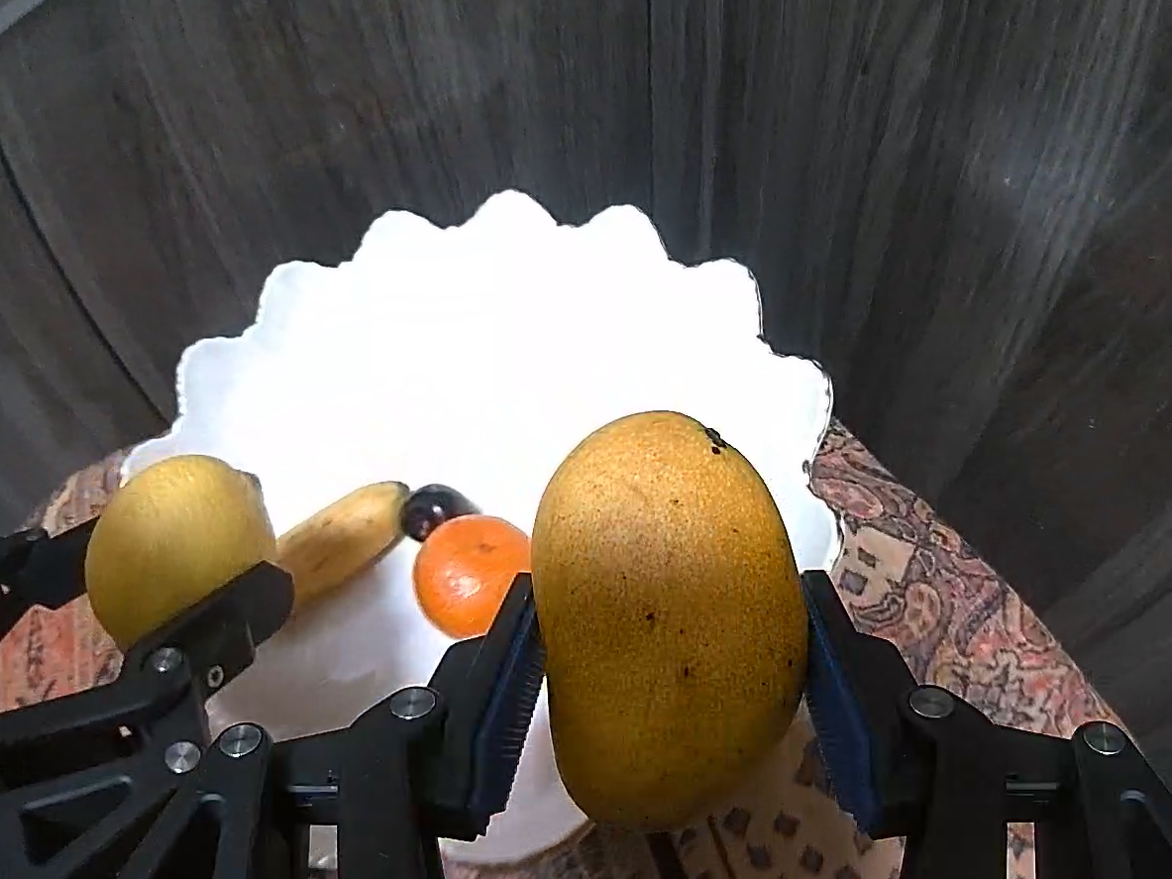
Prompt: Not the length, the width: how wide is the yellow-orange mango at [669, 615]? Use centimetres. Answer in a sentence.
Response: The yellow-orange mango at [669, 615] has a width of 4.4 cm.

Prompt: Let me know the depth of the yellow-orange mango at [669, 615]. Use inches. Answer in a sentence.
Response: Seen from the camera, the yellow-orange mango at [669, 615] lies at a depth of 3.6 in.

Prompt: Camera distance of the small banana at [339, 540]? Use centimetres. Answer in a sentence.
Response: The small banana at [339, 540] is at a depth of 21.3 cm.

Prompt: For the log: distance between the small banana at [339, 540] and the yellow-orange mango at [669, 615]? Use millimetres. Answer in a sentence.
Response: The small banana at [339, 540] and the yellow-orange mango at [669, 615] are 179 mm apart.

